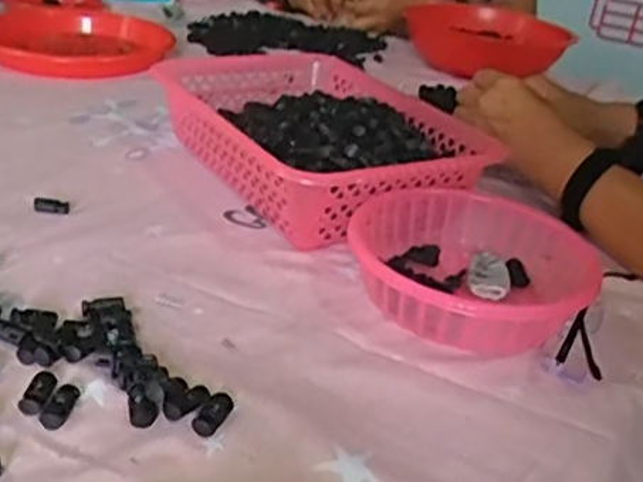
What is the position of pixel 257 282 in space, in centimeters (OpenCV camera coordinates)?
(-4.5, 3.0, 55.8)

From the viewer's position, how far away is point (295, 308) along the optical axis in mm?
534

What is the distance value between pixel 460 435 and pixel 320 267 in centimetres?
18.5

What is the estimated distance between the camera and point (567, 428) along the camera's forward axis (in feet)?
1.51

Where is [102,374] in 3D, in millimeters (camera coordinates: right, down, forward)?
(-125, 76, 446)

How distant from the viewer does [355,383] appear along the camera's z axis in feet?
1.56

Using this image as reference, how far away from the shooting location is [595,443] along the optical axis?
0.45 meters

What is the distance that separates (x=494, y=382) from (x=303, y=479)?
15.2 centimetres

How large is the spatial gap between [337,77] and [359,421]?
17.87 inches

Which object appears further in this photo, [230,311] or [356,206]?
[356,206]

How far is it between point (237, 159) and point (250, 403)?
0.25 m

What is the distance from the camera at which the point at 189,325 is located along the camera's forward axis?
50.3 centimetres

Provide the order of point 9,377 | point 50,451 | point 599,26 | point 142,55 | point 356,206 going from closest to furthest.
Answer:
point 50,451 < point 9,377 < point 356,206 < point 142,55 < point 599,26

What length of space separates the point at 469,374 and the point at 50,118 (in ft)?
1.67

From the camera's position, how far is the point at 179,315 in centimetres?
51.2

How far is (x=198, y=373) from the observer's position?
17.93 inches

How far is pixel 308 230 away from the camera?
1.962ft

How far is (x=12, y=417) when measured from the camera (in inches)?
16.12

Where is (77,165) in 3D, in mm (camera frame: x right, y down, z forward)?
(-215, -67, 686)

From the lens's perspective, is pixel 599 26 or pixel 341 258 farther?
pixel 599 26

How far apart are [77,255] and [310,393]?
0.21 metres

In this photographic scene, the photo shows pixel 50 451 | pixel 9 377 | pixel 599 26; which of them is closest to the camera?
pixel 50 451

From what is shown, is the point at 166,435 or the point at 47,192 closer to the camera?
the point at 166,435
